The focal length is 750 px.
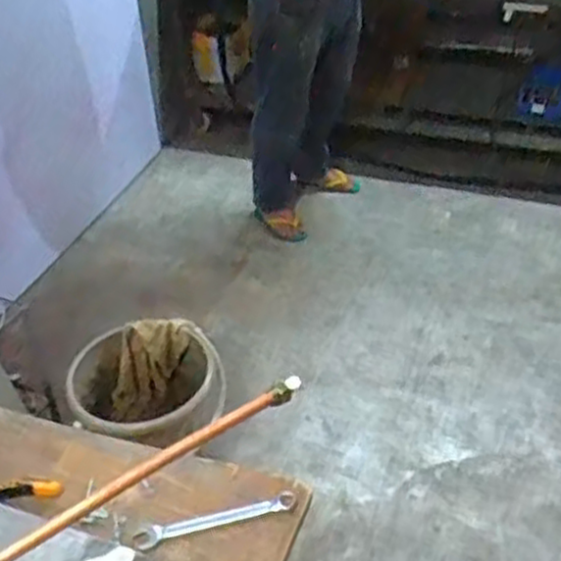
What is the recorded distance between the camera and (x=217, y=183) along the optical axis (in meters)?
2.601

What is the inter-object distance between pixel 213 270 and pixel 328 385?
50.0cm

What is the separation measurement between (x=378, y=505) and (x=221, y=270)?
32.77 inches

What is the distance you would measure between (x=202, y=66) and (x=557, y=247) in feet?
4.630

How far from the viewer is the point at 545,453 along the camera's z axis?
5.704 feet

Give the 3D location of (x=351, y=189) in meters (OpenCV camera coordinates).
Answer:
(0.247, -0.315, 2.566)

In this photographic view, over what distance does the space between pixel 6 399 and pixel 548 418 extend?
1216mm

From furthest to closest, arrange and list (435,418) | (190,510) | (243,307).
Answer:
(243,307) > (435,418) > (190,510)

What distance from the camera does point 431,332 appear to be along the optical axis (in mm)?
2063

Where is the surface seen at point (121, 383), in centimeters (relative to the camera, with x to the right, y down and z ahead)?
(-36.3, 23.4, 172.2)

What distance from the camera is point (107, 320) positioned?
6.682ft

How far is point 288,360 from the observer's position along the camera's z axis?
1.996 m

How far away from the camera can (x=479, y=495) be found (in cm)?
166.8

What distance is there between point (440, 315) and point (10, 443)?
142.1cm

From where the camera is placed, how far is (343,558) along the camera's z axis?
5.138 ft

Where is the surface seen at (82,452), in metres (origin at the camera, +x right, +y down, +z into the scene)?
(-0.234, 0.203, 0.901)

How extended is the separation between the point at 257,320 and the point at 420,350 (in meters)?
0.447

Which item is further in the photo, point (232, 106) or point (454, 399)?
point (232, 106)

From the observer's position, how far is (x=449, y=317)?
2091mm

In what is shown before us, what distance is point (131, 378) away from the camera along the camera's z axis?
5.661ft

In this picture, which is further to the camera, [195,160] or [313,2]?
[195,160]

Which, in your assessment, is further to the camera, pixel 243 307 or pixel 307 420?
pixel 243 307

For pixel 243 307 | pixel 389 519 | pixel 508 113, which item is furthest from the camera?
pixel 508 113
